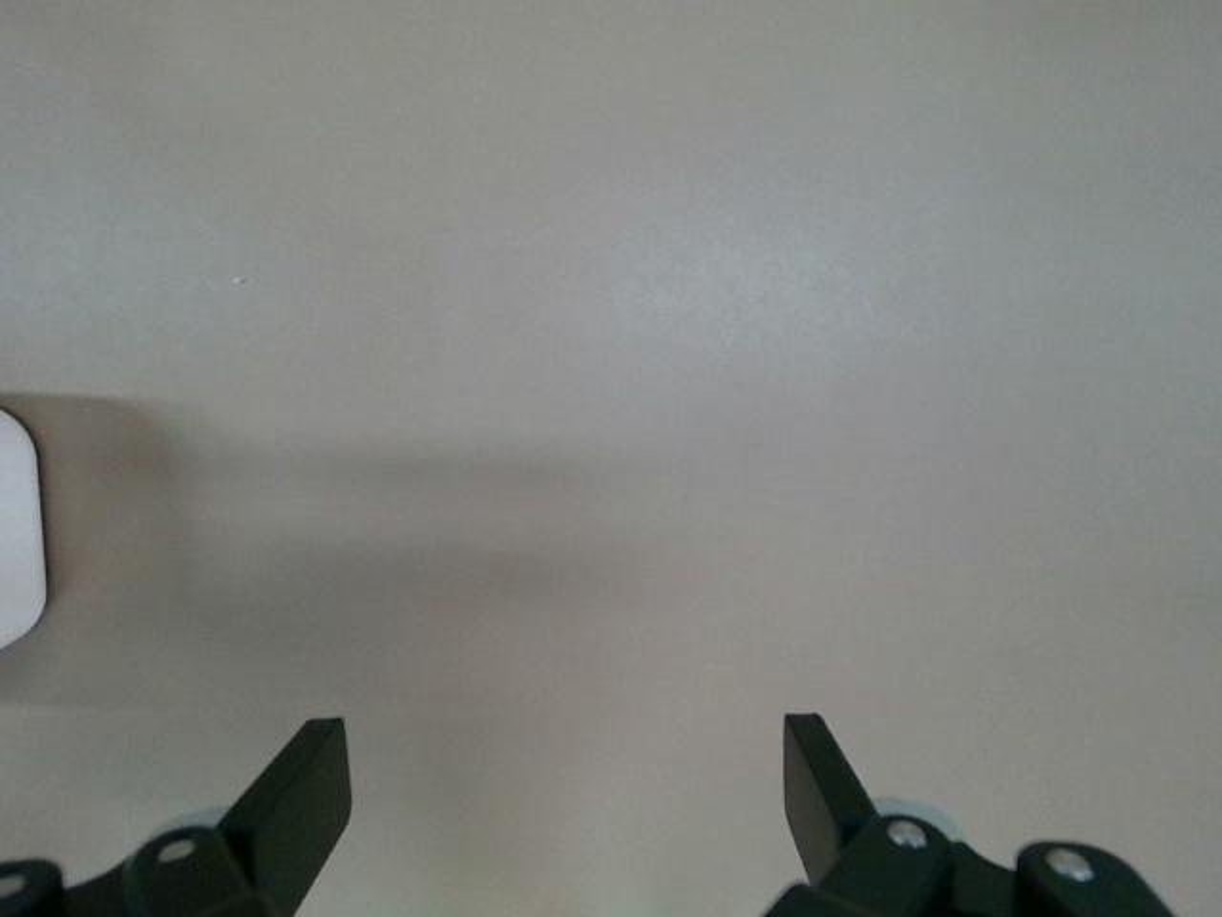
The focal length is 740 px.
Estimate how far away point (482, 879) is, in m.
0.640
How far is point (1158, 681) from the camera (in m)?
0.611
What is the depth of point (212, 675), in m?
0.615
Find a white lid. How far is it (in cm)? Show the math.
Position in the image: (18, 537)
Edge pixels: (23, 425), (23, 635)
Apparent span = 635 − 425 = 210 px
Physical span ≈ 16.5 cm
Depth = focal length × physical span / apparent span = 740 × 16.5 / 210 = 58.1 cm
